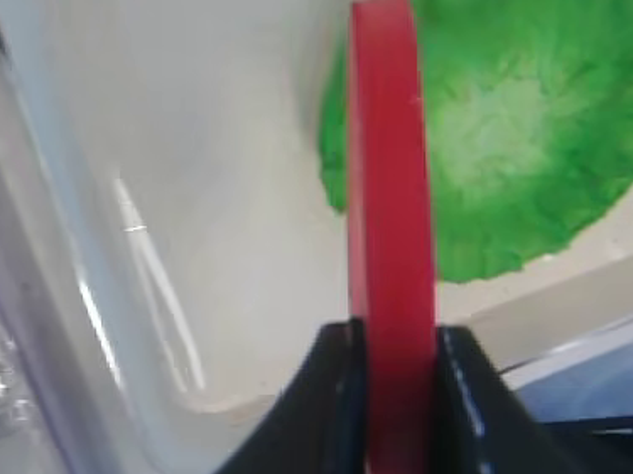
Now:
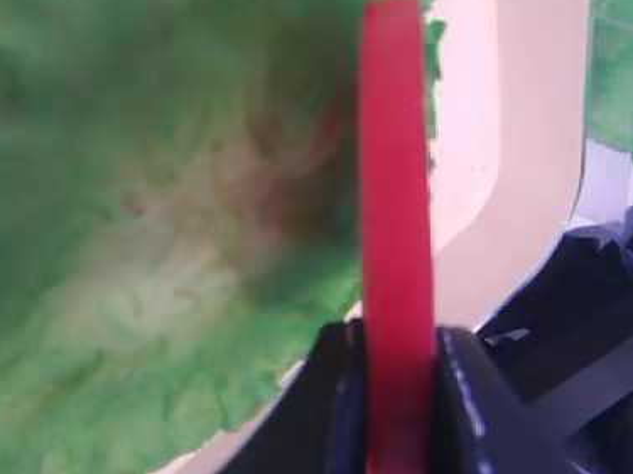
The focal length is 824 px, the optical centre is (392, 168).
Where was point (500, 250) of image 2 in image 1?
out of view
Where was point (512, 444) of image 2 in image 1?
on the gripper
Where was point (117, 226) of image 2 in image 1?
[455, 107]
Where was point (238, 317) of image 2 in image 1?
[506, 201]
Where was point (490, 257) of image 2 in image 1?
out of view
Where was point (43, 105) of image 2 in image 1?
[439, 23]
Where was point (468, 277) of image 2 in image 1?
out of view
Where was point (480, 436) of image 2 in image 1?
on the gripper
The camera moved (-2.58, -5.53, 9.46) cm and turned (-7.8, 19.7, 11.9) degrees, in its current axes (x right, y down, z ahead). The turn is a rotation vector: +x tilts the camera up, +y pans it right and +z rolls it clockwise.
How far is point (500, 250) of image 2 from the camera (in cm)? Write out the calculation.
In image 1: out of view, so can't triangulate
Depth by eye ≈ 26.7 cm
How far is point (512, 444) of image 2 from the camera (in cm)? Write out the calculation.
In image 1: it moves with the camera, so can't triangulate
Depth by eye ≈ 8.4 cm
